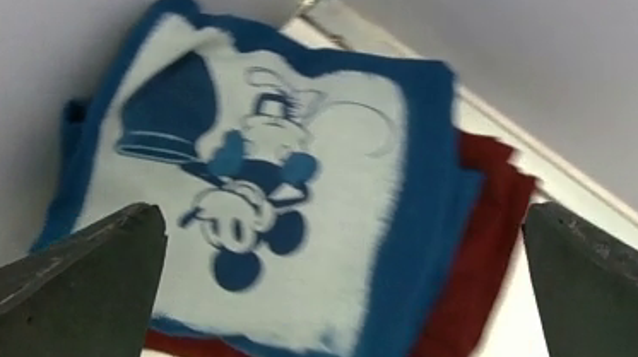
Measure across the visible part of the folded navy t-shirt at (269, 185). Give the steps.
Real size: about 23.7 cm
Edges: (67, 115), (453, 250)
Size in pixels = sqrt((453 - 67)^2 + (250 - 115)^2) = 409 px
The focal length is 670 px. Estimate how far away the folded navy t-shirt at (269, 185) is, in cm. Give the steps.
Depth = focal length * real size / size in pixels = 670 * 23.7 / 409 = 38.8 cm
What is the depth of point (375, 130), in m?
0.386
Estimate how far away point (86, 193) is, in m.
0.381
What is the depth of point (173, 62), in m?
0.388
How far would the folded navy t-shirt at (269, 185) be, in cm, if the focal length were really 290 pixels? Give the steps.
Depth = focal length * real size / size in pixels = 290 * 23.7 / 409 = 16.8 cm
